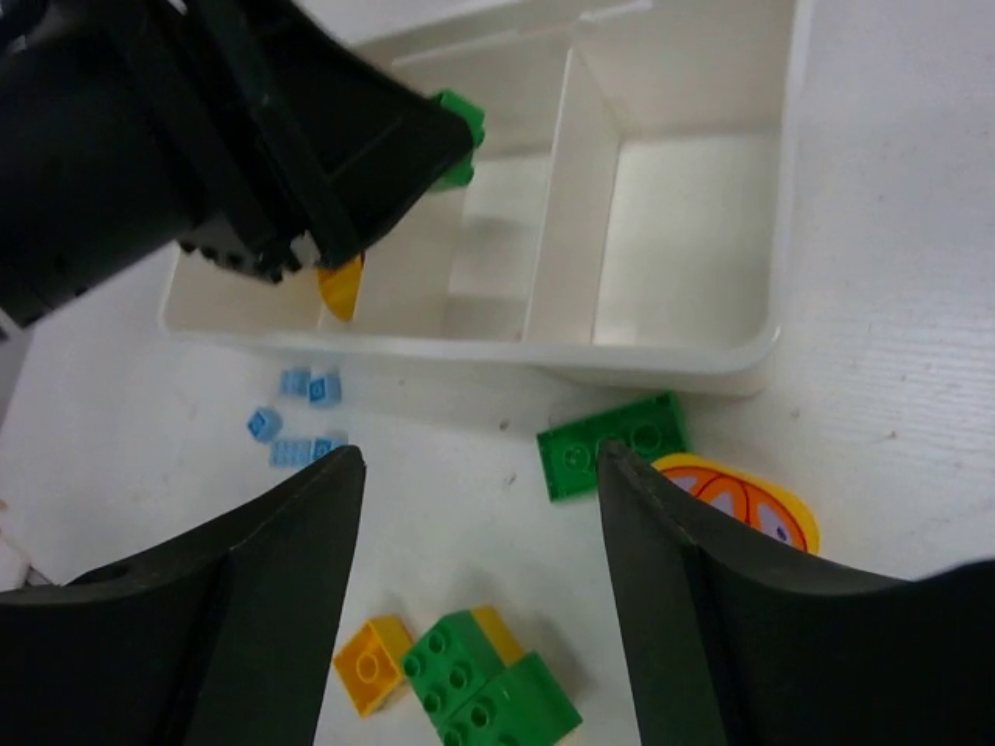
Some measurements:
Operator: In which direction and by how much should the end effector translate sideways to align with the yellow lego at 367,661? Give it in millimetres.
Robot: left: 58 mm
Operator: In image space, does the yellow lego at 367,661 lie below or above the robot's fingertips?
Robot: below
